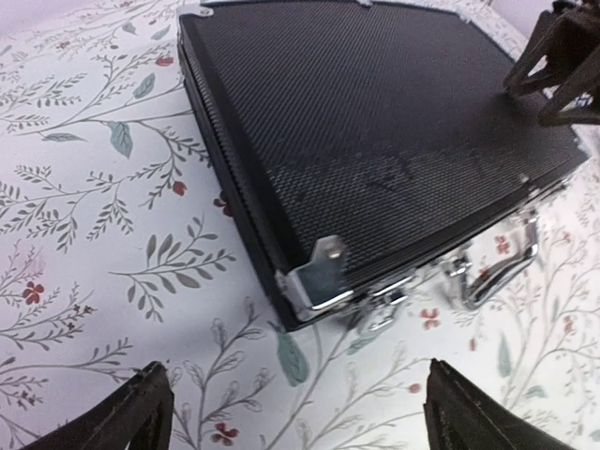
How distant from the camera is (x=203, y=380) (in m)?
0.14

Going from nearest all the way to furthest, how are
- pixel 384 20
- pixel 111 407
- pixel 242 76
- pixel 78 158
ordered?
pixel 111 407
pixel 242 76
pixel 78 158
pixel 384 20

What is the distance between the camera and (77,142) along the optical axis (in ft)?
0.59

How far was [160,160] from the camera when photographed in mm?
185

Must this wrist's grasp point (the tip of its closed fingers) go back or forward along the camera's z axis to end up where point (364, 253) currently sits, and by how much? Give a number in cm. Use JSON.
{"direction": "forward", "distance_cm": 1.8}

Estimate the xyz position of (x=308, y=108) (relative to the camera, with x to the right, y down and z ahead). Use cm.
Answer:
(0.5, -5.1, 14.0)

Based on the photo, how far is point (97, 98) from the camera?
20.0 centimetres

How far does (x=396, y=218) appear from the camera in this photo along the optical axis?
0.12m

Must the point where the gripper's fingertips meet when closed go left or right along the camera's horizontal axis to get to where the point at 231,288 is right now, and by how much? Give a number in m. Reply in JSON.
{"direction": "left", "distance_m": 0.034}

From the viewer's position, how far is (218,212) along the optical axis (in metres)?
0.18

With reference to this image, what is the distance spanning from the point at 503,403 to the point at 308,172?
0.19 m

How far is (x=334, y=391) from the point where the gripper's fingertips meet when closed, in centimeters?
6.3

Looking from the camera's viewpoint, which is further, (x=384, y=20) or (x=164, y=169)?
(x=384, y=20)

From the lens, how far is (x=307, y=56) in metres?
0.16

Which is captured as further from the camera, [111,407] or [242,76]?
[242,76]

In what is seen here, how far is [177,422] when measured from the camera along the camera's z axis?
0.12m

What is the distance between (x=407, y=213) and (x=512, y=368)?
146 millimetres

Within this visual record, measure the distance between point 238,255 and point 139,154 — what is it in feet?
0.31

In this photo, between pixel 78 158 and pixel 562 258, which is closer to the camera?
pixel 78 158

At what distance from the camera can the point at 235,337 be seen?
148 mm

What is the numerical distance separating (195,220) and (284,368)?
3.62 inches

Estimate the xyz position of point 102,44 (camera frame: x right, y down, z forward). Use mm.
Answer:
(-183, -165, 231)

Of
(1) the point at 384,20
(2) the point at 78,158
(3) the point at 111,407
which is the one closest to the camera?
(3) the point at 111,407

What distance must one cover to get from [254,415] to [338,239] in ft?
0.31

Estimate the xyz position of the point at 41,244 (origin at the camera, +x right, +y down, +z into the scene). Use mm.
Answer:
(-149, 14, 145)

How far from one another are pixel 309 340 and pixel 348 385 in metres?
0.03

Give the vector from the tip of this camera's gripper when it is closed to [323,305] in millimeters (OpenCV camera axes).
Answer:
(8, -25, 7)
